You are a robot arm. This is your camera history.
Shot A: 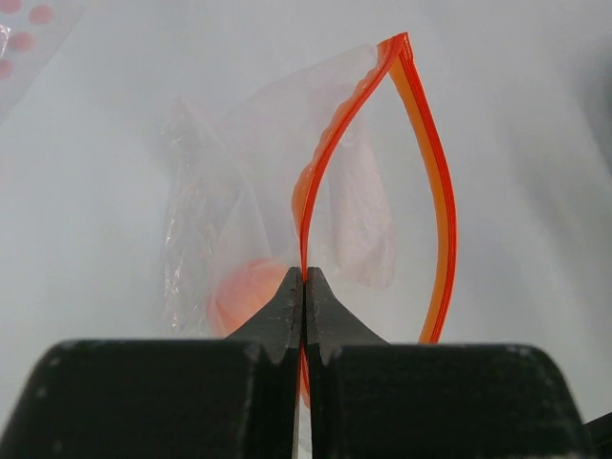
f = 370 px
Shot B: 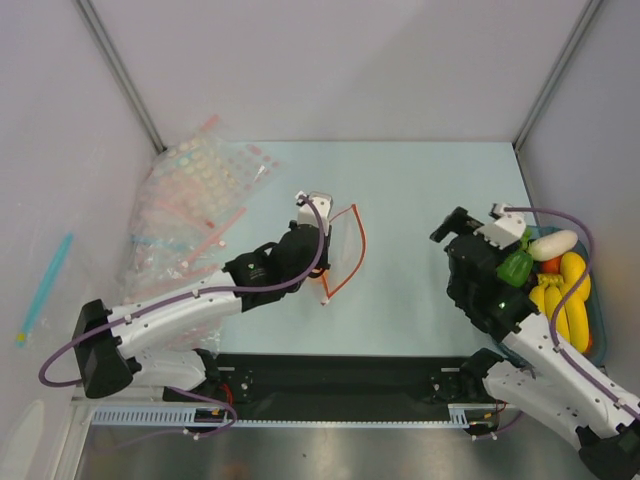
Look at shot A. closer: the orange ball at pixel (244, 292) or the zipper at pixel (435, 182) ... orange ball
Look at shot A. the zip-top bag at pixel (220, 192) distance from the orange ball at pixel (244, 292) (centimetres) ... 10
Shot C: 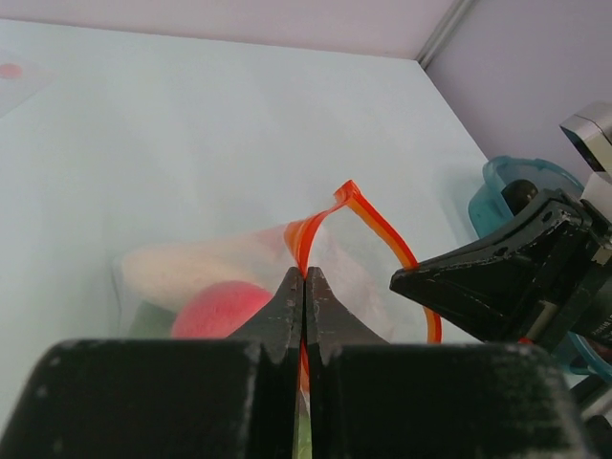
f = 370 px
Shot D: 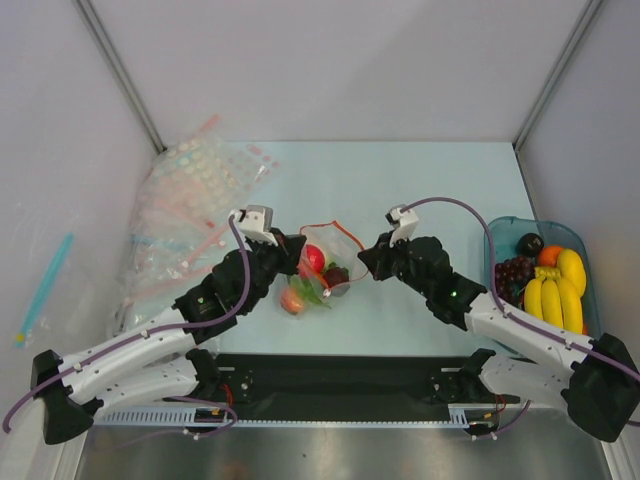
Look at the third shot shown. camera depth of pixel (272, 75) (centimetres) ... 65
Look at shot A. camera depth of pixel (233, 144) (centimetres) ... 38
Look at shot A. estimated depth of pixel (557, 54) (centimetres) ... 44
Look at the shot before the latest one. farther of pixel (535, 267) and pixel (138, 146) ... pixel (138, 146)
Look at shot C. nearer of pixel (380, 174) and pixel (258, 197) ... pixel (258, 197)
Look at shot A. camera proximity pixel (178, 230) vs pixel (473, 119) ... pixel (178, 230)
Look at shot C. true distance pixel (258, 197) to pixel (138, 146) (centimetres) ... 16
